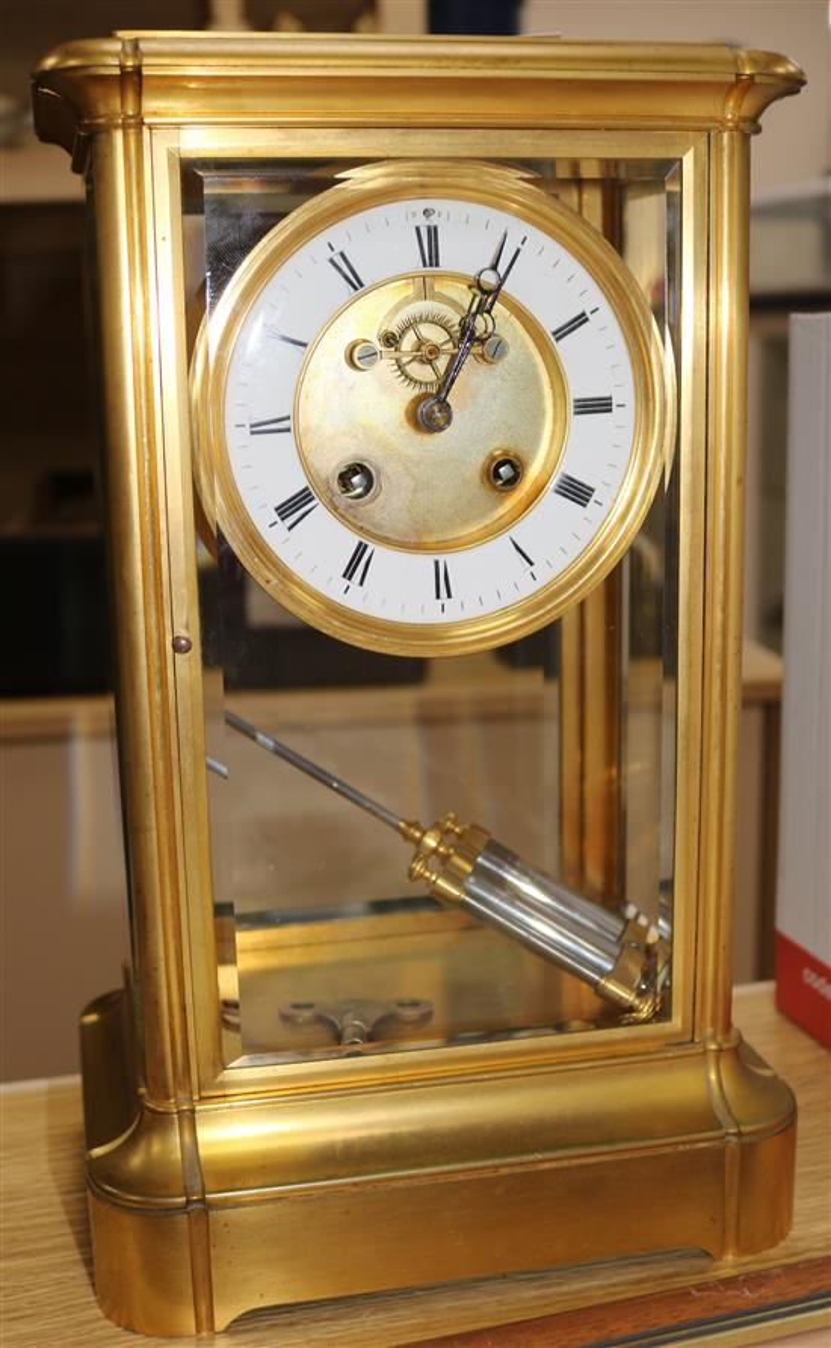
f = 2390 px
**Question:** Teleop here, how wide is the clock dial at (434, 410) so I can set the jaws in m?
**Answer:** 0.139 meters.

**Question:** how long the gilt brass frame at (443, 1113) in real life
In m, please.
**Answer:** 0.358 meters.

**Question:** Depth estimate for the pendulum rod at (511, 893), please. In m, please.
**Answer:** 0.747 meters.

**Question:** Which would need a longer box to fit in, the pendulum rod at (511, 893) or the clock top molding at (396, 85)?
**Answer:** The clock top molding.

